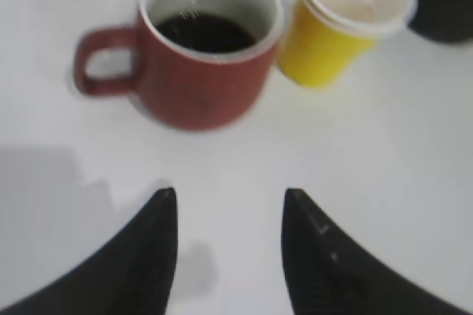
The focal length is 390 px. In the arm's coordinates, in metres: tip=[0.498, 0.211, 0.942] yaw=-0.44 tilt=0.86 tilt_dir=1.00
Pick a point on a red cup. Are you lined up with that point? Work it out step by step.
Red cup: pixel (190, 55)
Where the gripper would land if lowered straight down: (194, 261)
Offset right in the image ≈ -0.013 m
Offset up in the image ≈ 0.081 m
Image right, in the arm's axes = (cos(yaw), sin(yaw)) = (cos(-0.44), sin(-0.44)) = (0.905, -0.426)
Image up, in the arm's axes = (-sin(yaw), cos(yaw)) = (0.426, 0.905)
Move = offset right · image right + offset up · image up = -0.013 · (0.905, -0.426) + 0.081 · (0.426, 0.905) = (0.023, 0.079) m
Target = tip + move = (0.498, 0.211) + (0.023, 0.079) = (0.521, 0.290) m
Length of the move = √(0.023² + 0.079²) = 0.082 m
Lined up (within 0.02 m)? 0.082 ≥ 0.02, so no
